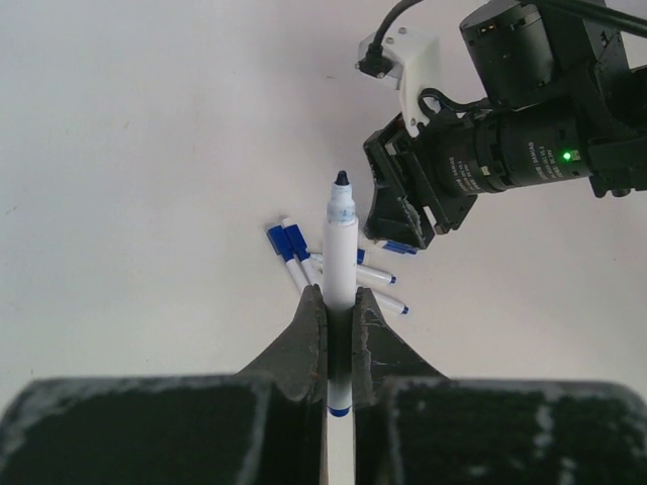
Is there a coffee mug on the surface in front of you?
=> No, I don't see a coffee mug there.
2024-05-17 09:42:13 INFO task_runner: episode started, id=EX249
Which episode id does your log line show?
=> The log line shows episode id EX249.
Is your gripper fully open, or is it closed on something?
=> It is closed on something.
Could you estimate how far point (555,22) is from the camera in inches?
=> Around 8 inches
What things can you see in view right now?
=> Markers, a robot arm, gripper fingers, a white surface
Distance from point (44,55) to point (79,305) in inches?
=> Around 10 inches
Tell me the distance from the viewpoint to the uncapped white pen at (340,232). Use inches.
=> Around 4 inches
